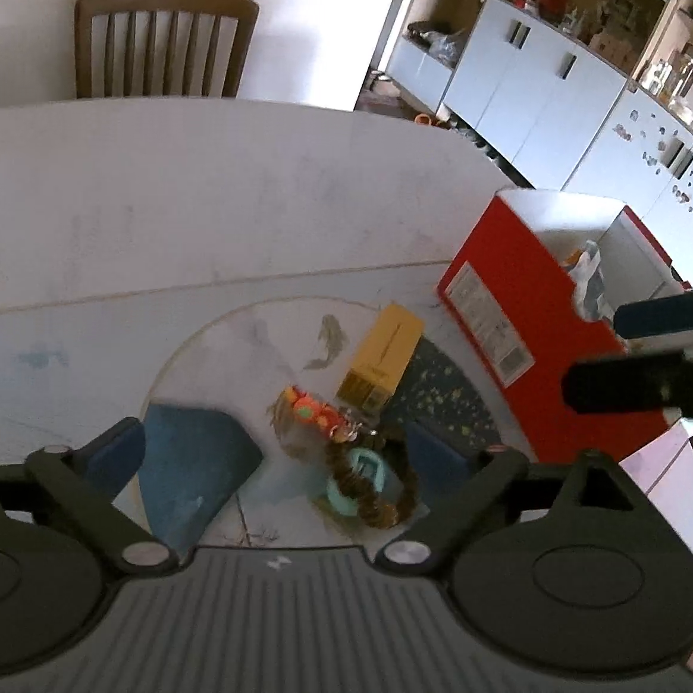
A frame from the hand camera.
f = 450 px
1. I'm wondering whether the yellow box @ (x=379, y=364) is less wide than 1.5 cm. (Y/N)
N.
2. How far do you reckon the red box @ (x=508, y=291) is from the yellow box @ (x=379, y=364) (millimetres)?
roughly 123 mm
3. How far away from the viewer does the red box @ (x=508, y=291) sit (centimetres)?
That's 29.9 cm.
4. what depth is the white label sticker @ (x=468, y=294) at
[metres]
0.336 m or so.
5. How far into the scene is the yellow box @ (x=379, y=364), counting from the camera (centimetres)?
About 26.6 cm.
